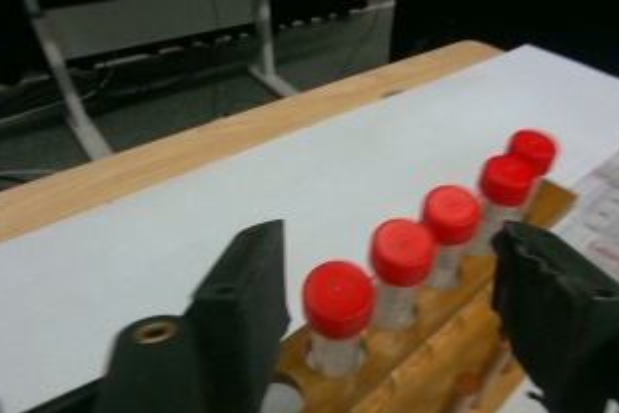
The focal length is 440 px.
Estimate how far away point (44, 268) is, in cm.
29.1
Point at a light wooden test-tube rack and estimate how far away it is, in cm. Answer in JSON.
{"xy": [356, 396], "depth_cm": 15.1}
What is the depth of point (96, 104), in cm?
166.3
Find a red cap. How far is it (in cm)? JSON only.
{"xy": [338, 292], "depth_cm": 13.2}
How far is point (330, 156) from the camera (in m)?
0.40
